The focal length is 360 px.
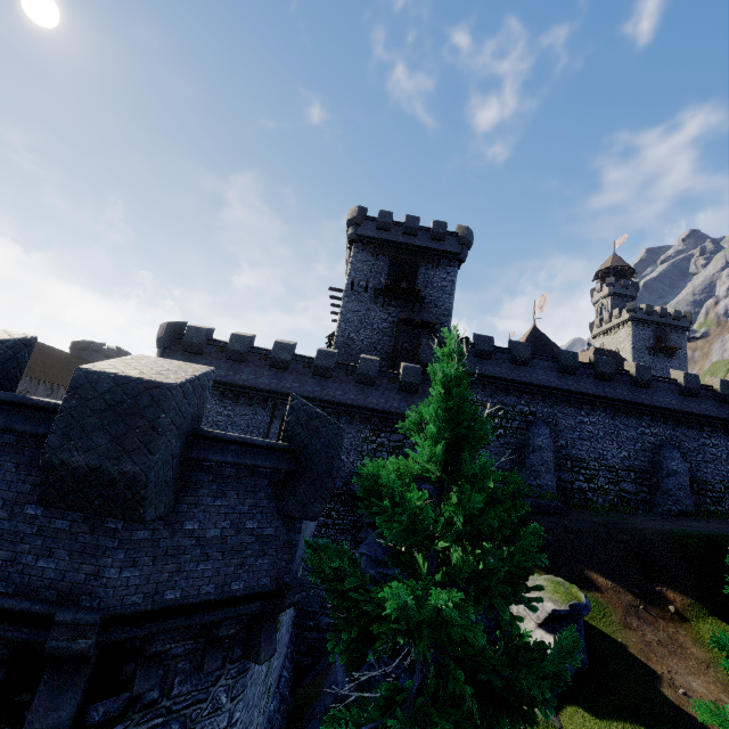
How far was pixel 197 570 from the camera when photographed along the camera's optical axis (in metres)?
5.71

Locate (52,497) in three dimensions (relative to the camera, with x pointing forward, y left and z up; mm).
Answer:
(4605, 3936, -1677)

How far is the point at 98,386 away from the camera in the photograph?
4777 millimetres

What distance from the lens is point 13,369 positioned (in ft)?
18.8

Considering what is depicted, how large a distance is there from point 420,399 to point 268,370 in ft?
35.1

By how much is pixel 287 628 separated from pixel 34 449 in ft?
51.5

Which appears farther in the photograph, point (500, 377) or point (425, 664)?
point (500, 377)

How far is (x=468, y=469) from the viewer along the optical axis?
629cm

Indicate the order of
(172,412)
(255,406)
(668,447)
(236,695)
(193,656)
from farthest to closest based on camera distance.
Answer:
(668,447), (255,406), (236,695), (193,656), (172,412)

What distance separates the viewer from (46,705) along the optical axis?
4520 millimetres

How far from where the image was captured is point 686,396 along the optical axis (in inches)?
1155

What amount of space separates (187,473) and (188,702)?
387 cm

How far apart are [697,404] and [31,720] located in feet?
130

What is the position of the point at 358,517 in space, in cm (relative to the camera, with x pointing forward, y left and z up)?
(2356, 40, -990)

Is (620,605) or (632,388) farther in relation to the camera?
(632,388)

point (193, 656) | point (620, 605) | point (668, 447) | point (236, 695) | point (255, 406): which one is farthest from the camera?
point (668, 447)

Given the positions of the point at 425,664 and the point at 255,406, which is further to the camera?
the point at 255,406

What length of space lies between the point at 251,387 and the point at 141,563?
791 inches

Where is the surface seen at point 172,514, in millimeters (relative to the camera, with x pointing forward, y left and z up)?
(5477, 2884, -2251)

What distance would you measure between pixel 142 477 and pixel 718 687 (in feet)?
58.8

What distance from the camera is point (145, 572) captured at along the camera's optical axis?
518 centimetres

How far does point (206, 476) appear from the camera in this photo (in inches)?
231

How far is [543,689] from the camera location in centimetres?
509
